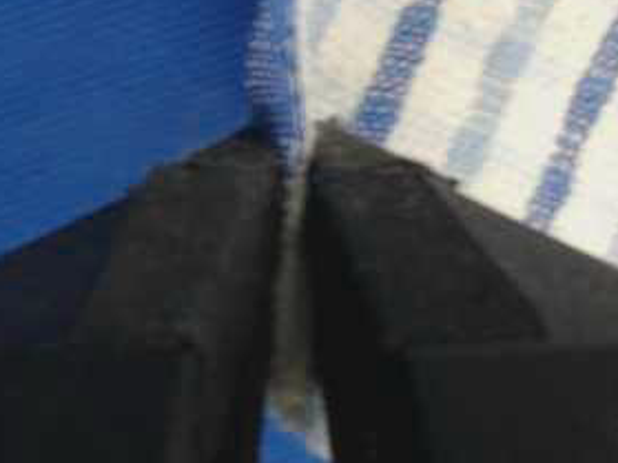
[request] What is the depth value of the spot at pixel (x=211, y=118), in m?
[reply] 0.200 meters
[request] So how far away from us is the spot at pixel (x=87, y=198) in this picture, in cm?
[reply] 20.0 centimeters
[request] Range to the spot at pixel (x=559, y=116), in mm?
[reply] 191 millimeters
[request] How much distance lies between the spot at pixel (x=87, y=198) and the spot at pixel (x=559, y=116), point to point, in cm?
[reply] 6.7 centimeters
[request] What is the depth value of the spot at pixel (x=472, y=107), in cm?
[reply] 18.9 centimeters
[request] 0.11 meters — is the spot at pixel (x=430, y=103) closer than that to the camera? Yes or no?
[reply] no
